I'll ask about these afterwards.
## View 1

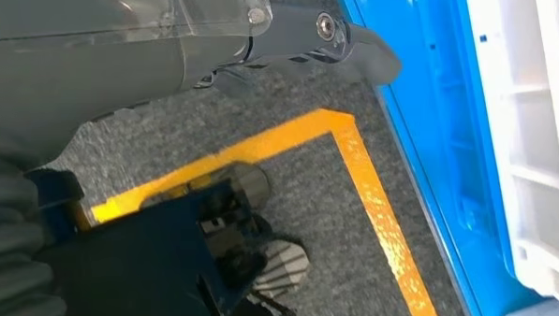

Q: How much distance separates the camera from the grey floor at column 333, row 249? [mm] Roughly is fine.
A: 561 millimetres.
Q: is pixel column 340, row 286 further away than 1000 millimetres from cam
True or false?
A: False.
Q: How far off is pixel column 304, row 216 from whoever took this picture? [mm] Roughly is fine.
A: 555 millimetres.
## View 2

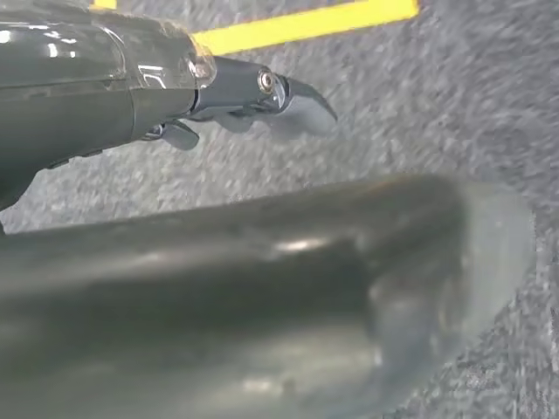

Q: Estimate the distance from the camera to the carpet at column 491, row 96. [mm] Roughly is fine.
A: 445 millimetres.
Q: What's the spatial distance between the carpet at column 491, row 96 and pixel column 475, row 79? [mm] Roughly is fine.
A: 27 millimetres.
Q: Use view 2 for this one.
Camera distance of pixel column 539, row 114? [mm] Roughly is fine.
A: 437 millimetres.
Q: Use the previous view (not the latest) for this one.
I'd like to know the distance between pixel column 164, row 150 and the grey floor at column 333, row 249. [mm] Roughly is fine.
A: 268 millimetres.
